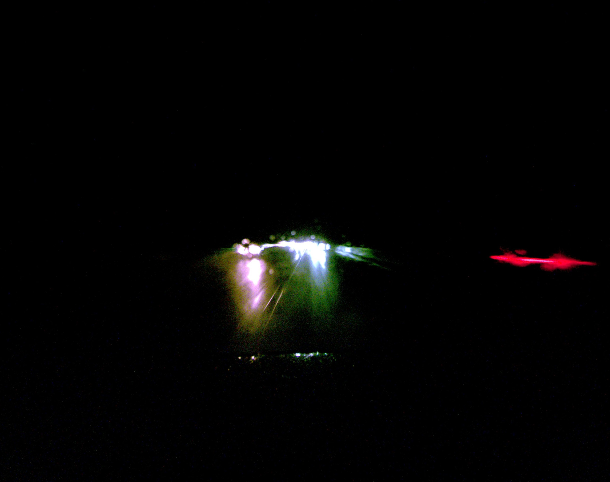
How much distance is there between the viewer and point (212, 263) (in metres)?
18.5

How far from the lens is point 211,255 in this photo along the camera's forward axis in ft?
85.7

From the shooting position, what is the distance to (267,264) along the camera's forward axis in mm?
16086

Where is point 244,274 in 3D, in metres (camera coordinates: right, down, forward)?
(-3.30, 1.64, 11.43)

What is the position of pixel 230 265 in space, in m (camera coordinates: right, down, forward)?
(-5.83, 1.68, 16.38)

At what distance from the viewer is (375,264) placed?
1288cm

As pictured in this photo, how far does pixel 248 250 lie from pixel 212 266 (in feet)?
25.6

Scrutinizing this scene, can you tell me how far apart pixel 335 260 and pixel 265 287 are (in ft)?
34.4

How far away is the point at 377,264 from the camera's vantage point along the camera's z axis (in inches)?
499

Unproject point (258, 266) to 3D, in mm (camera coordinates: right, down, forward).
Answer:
(-3347, 1593, 14964)

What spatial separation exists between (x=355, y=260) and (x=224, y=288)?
11.5 m

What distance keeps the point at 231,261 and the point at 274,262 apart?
466 centimetres

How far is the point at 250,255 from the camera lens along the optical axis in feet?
77.4

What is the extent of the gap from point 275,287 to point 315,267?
18.9ft

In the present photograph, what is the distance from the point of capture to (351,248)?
22042mm

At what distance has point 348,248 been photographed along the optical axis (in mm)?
23221

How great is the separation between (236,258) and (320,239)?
21.2 m

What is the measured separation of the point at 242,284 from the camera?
8662 millimetres
